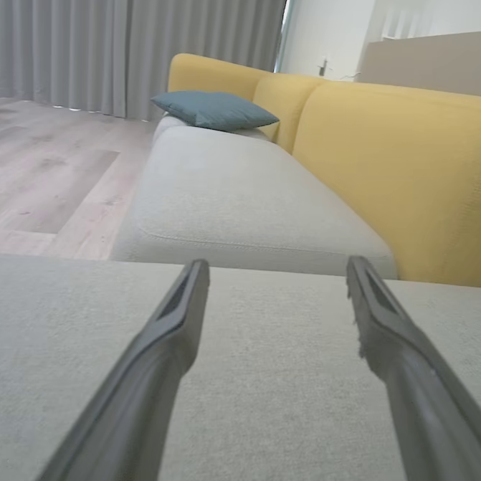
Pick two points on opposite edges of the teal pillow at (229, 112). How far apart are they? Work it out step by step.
True span ≈ 65.2 cm
Edge pixels: (151, 100), (278, 120)
Apparent span = sqrt((278 - 151)^2 + (120 - 100)^2) = 129 px
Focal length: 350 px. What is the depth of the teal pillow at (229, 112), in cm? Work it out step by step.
Depth = focal length * true span / apparent span = 350 * 65.2 / 129 = 176.9 cm
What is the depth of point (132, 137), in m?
2.69
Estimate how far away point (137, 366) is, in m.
0.07
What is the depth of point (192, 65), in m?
2.61
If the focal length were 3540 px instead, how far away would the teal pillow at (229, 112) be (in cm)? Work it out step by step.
Depth = focal length * true span / apparent span = 3540 * 65.2 / 129 = 1789.2 cm
